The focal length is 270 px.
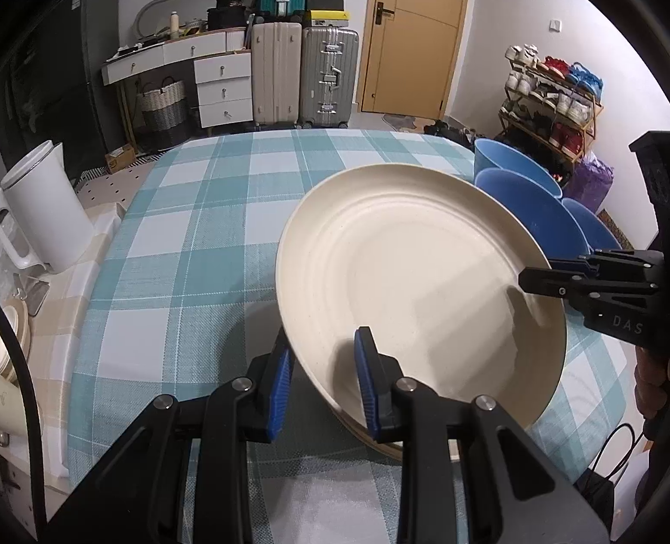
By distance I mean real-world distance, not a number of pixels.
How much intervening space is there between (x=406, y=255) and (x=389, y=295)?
0.035 meters

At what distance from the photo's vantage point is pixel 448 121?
2707mm

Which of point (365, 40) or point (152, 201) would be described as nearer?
point (152, 201)

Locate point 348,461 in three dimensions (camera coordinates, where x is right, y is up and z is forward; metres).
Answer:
(0.013, -0.151, 0.169)

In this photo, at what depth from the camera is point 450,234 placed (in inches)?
7.84

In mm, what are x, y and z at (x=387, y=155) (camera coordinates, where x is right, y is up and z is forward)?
(115, 250, 522)

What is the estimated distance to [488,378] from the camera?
0.141 meters

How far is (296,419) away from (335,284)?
0.121 meters

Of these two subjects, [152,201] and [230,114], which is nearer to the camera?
[152,201]

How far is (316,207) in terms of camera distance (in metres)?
0.165

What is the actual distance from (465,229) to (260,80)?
1995 millimetres

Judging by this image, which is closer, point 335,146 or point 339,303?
point 339,303

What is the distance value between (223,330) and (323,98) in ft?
6.780

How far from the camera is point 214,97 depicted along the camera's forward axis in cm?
149.3

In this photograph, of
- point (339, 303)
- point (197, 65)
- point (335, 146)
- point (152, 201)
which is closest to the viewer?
point (339, 303)

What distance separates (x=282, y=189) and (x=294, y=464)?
1.202 ft

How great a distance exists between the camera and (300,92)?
1.687 metres

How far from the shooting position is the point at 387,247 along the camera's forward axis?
7.23 inches

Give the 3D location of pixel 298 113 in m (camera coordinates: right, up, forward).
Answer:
(-0.279, 1.251, 1.803)

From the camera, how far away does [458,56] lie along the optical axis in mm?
2095

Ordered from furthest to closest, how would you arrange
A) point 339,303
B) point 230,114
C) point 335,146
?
1. point 230,114
2. point 335,146
3. point 339,303

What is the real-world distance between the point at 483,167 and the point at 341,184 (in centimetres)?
32.3

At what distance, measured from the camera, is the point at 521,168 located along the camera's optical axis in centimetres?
42.9
